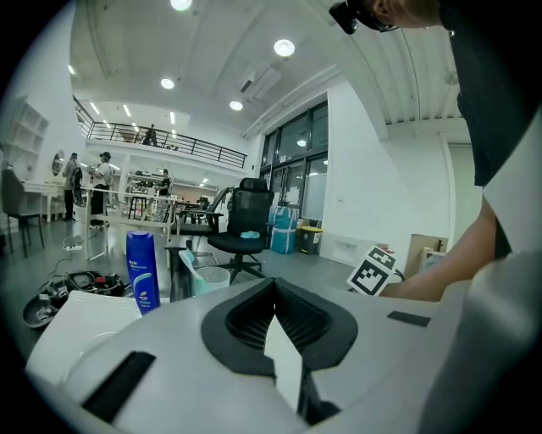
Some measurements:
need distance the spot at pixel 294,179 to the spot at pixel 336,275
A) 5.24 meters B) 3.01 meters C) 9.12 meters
B
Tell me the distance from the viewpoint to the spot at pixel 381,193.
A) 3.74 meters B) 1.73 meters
B
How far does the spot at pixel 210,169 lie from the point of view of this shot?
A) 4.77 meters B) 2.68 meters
A
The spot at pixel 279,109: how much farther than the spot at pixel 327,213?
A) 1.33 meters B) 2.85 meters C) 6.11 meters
A
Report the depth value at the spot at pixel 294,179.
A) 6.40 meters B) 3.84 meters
B
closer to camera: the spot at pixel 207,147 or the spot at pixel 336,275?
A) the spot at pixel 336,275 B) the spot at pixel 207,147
A
